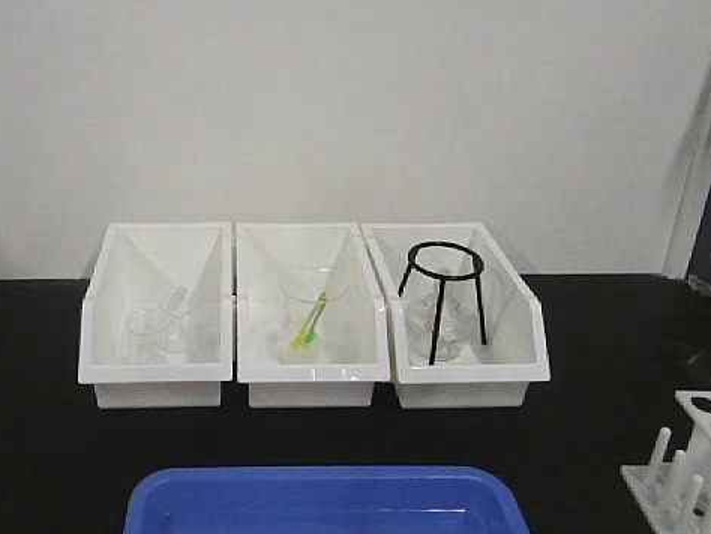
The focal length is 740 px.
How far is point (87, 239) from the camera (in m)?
0.992
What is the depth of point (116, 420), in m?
0.770
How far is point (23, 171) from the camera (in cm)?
95.2
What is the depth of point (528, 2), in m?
0.889
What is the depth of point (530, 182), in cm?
98.3
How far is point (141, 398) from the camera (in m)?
0.772
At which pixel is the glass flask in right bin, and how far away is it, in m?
(458, 344), 0.866 m
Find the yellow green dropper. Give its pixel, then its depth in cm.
(306, 336), 85.8 cm
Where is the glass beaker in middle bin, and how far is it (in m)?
(308, 303), 0.940 m
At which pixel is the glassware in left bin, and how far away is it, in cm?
(161, 335), 85.4 cm
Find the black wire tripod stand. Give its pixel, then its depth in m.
(413, 267), 0.927 m
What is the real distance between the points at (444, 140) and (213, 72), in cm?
30.7
